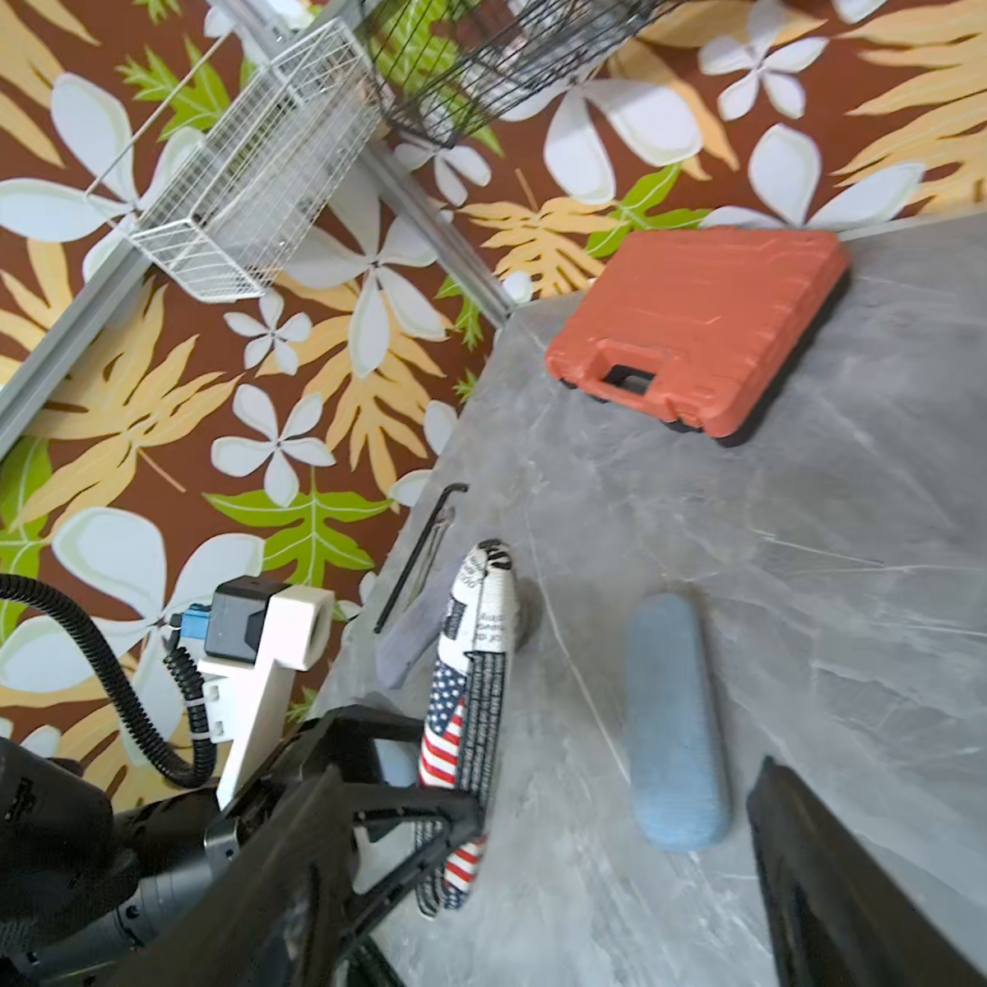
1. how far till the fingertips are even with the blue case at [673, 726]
about 20.7 cm
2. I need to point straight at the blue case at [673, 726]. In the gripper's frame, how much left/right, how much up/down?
9.4 cm to the right; 21.1 cm down
